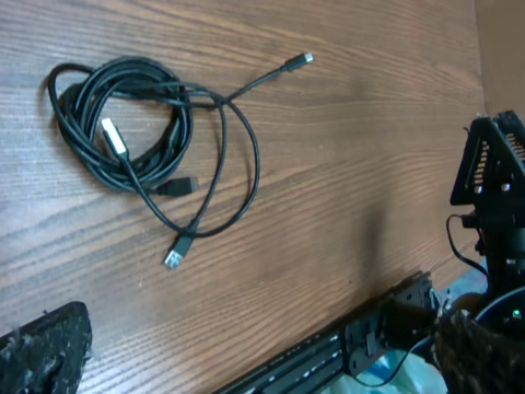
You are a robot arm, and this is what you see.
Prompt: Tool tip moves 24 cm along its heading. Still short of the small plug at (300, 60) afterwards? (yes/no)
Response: Yes.

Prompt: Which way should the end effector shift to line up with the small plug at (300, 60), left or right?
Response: Relative to the gripper, the small plug at (300, 60) is on the right.

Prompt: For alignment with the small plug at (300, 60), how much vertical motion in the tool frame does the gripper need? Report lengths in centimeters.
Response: The up/down offset of the small plug at (300, 60) from the tool axis, in the gripper's own frame, is 3.6 cm up.

